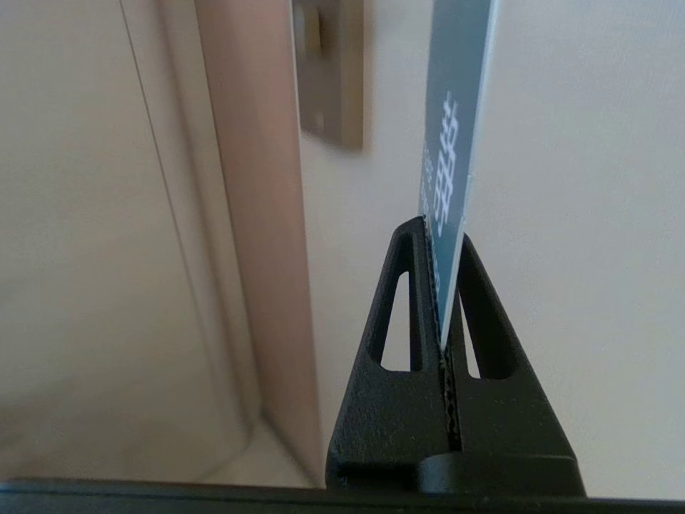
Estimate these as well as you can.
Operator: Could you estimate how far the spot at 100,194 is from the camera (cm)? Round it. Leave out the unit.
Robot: 69
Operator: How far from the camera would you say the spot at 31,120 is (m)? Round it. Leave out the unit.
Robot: 0.60
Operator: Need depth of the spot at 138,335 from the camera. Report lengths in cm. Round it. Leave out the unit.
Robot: 82
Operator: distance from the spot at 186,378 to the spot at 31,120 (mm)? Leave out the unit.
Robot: 519
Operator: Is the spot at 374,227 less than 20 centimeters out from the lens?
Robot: no
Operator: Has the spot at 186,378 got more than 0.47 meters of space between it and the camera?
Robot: yes
